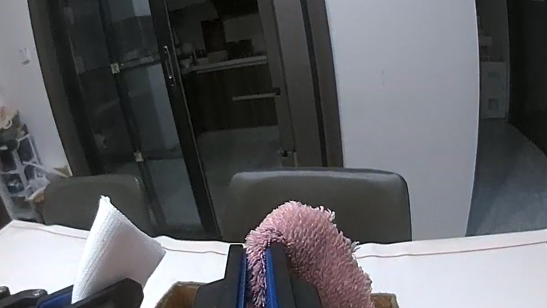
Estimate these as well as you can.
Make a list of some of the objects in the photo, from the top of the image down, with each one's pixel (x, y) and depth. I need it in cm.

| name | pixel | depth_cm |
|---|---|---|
| dark gray chair | [73, 202] | 81.2 |
| dark gray chair | [368, 205] | 58.7 |

